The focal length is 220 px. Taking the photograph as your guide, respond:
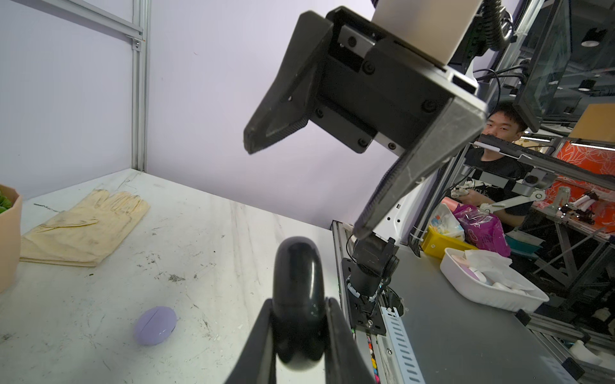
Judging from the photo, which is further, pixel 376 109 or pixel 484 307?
pixel 484 307

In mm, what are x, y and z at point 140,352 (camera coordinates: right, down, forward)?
(-213, 202, 285)

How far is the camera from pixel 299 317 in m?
0.08

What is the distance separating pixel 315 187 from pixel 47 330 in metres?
0.64

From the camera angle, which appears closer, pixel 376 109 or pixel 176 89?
pixel 376 109

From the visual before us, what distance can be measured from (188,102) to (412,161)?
0.78m

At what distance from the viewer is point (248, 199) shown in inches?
31.47

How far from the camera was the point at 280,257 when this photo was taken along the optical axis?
0.09m

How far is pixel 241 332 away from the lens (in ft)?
1.14

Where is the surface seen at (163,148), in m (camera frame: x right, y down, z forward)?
(-0.483, -0.132, 0.760)

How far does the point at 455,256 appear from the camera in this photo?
681mm

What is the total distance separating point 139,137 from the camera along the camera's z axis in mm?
735

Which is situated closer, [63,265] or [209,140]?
[63,265]

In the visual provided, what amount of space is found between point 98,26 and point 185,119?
272 millimetres

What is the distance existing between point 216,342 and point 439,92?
15.33 inches

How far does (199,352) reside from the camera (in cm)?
30.5

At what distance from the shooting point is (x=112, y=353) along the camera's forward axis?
0.910 feet

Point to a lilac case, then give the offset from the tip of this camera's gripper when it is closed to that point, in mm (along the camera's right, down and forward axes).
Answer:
(155, 325), offset (-202, 127, 207)
